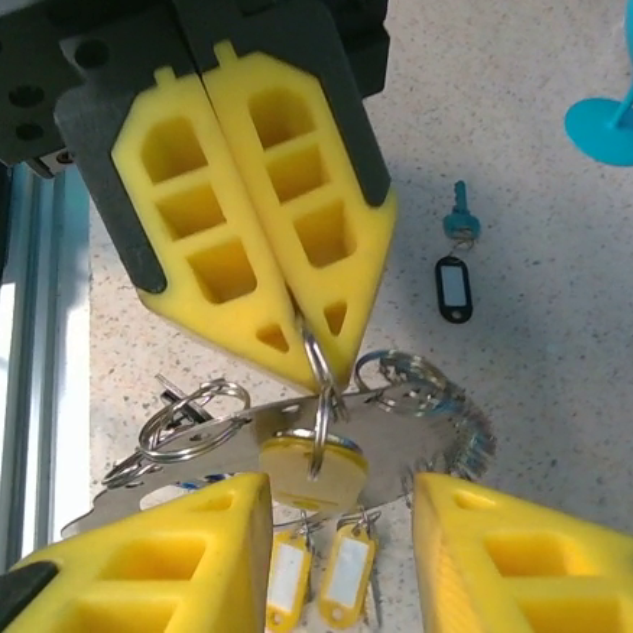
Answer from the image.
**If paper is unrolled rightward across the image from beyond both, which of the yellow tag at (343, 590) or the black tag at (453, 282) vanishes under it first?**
the yellow tag

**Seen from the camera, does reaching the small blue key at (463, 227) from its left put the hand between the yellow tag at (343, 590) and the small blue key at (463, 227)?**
yes

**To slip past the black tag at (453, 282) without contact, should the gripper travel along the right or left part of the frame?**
left

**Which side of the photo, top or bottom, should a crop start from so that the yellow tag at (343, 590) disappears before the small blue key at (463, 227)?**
bottom

